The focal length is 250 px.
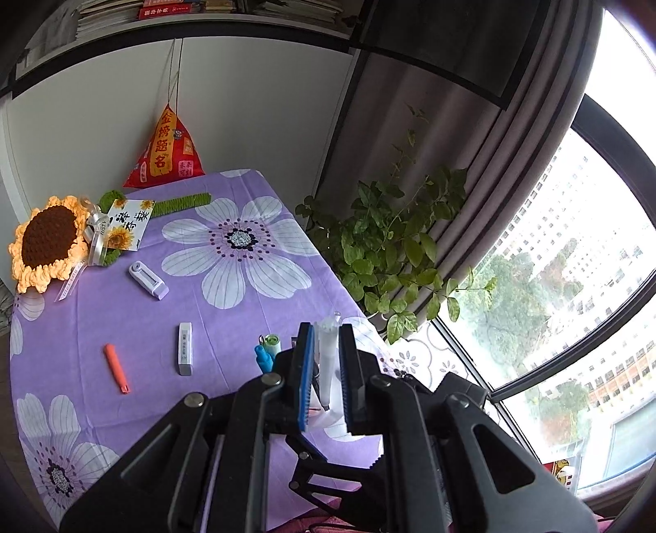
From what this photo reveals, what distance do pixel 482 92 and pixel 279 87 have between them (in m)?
0.533

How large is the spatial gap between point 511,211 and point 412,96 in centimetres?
42.4

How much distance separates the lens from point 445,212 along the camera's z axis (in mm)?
613

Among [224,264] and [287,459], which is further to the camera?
[224,264]

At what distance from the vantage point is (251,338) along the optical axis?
0.931ft

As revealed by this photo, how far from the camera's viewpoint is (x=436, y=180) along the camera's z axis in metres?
0.596

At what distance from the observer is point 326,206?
3.495 ft

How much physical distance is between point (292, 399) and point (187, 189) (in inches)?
18.78

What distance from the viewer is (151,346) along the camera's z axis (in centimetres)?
23.4

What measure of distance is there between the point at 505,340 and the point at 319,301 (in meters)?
1.093

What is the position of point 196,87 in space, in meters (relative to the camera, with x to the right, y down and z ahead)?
(-0.328, -0.446, 0.437)

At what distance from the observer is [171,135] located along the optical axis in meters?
0.415

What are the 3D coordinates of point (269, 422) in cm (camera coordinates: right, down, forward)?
(-1.8, 4.7, 6.5)

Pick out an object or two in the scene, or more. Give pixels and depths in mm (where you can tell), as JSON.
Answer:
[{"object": "white eraser", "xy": [184, 349], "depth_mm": 240}, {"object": "blue pen", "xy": [262, 359]}, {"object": "orange cap", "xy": [117, 367]}, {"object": "lilac correction tape", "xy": [148, 280], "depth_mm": 272}]

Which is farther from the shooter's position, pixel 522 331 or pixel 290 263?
pixel 522 331

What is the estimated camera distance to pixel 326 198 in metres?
1.049

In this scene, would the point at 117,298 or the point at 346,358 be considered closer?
the point at 346,358

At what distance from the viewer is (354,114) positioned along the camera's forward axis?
2.523 ft
